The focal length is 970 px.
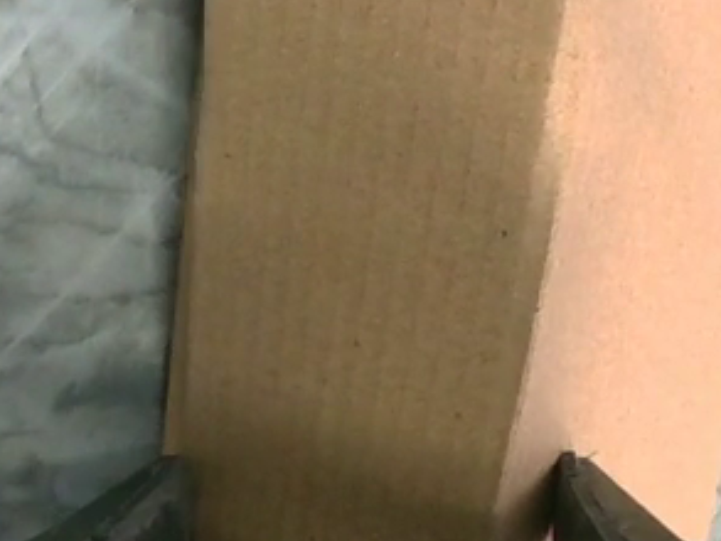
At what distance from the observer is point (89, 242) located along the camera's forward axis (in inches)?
5.68

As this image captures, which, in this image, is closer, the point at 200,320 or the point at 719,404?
the point at 200,320

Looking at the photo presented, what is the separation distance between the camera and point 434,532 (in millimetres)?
128

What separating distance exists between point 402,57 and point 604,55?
0.026 metres

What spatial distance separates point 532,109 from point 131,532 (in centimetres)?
6.9

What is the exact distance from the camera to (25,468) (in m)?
0.144

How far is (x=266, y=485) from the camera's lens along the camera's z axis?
0.138m

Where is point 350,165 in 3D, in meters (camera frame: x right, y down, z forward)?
(-0.001, -0.013, 0.128)

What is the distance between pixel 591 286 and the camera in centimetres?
13.4

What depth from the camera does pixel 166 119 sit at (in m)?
0.149

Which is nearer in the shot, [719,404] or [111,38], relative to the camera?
[111,38]

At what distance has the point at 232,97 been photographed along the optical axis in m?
0.135

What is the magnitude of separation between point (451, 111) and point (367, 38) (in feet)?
0.048

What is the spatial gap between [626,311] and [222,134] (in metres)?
0.065

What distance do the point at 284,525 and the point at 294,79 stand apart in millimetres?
62

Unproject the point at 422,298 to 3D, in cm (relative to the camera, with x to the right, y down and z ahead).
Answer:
(0.8, 0.4, 12.6)

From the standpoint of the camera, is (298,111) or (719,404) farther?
(719,404)

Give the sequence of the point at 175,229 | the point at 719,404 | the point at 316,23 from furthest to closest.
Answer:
the point at 719,404, the point at 175,229, the point at 316,23

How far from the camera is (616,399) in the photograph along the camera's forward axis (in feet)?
0.496

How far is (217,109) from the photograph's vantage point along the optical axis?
13.7 centimetres

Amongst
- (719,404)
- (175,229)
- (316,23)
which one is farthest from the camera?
(719,404)

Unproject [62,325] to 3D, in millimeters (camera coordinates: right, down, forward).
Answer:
(-44, 8, 144)

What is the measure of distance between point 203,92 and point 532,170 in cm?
4.8
